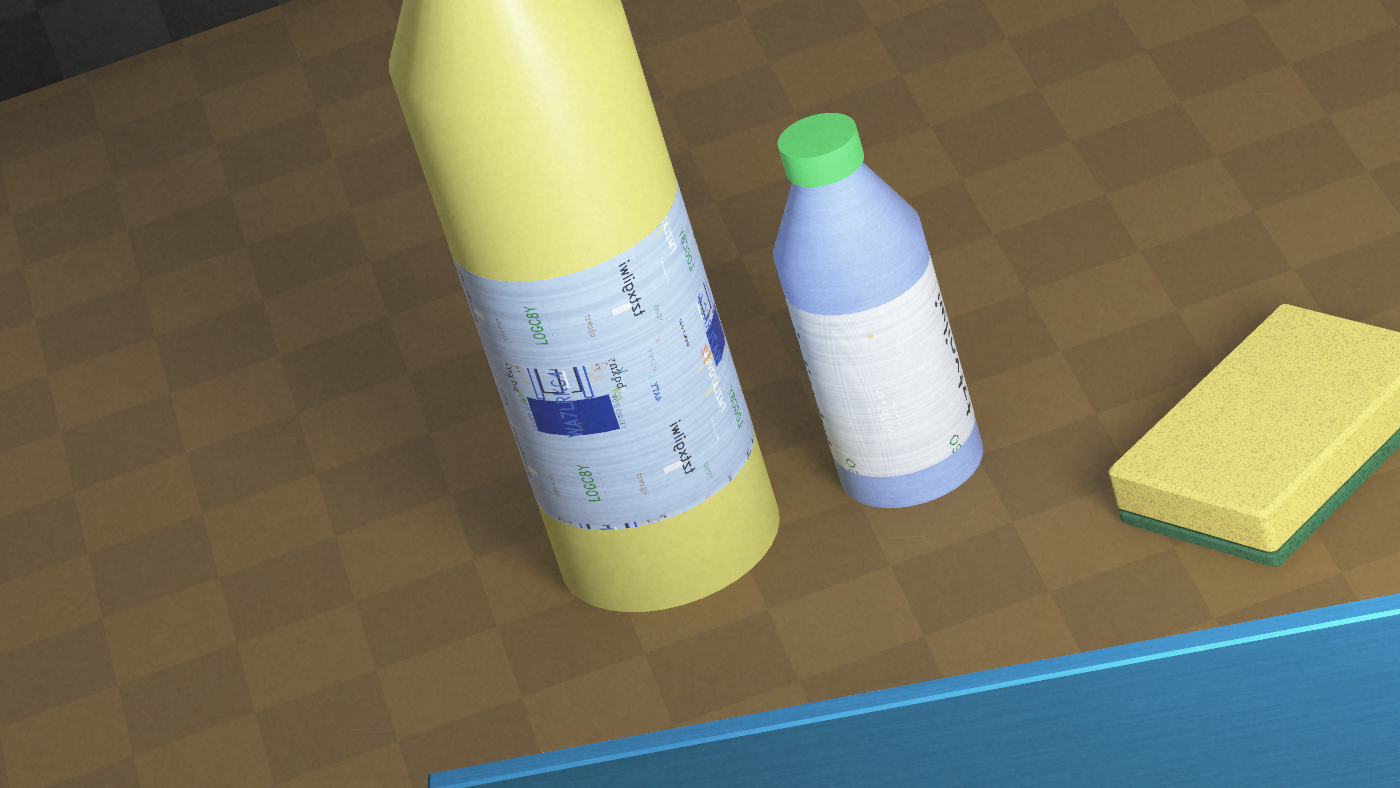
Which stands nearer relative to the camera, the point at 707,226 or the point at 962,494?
the point at 962,494

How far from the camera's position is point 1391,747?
143.6 centimetres

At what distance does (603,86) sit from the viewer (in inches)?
69.57

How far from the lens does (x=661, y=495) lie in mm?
1850

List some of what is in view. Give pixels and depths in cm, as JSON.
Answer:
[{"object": "sponge", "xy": [1268, 438], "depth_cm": 182.3}]

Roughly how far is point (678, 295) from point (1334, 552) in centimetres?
25.8

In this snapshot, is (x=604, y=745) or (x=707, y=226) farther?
(x=707, y=226)

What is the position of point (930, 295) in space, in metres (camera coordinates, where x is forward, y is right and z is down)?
(1.857, 0.087, -0.037)

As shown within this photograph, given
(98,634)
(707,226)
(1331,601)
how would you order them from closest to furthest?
1. (1331,601)
2. (98,634)
3. (707,226)

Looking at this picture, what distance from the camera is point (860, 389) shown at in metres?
1.862

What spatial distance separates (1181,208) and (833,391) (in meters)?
0.217

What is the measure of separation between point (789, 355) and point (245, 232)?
1.024 feet

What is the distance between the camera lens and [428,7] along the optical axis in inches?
69.19

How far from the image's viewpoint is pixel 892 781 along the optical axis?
1445 millimetres

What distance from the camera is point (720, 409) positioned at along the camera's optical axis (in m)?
1.853

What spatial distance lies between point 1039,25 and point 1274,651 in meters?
0.789

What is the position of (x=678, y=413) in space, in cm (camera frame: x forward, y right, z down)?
(183.7, -0.8, 0.7)

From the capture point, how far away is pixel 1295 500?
1.798m
